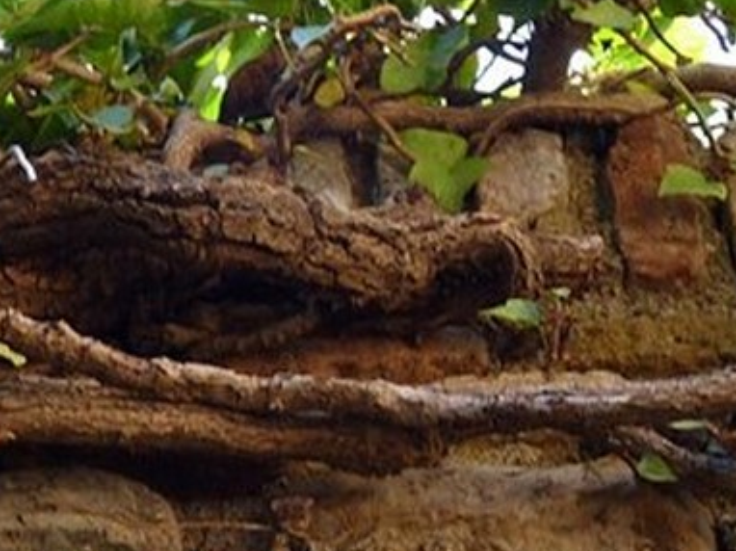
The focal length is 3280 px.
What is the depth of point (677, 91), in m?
1.79
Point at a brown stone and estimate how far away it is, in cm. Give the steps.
Position in the image: (501, 523)
Endpoints: (272, 511), (713, 534)
Apparent size = sqrt((713 - 272)**2 + (534 - 511)**2) = 442 px
Actual size ~ 21.5 cm
Depth = focal length * actual size / apparent size = 3280 * 21.5 / 442 = 159.5 cm
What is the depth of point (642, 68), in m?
1.83
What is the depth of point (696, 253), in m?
1.74
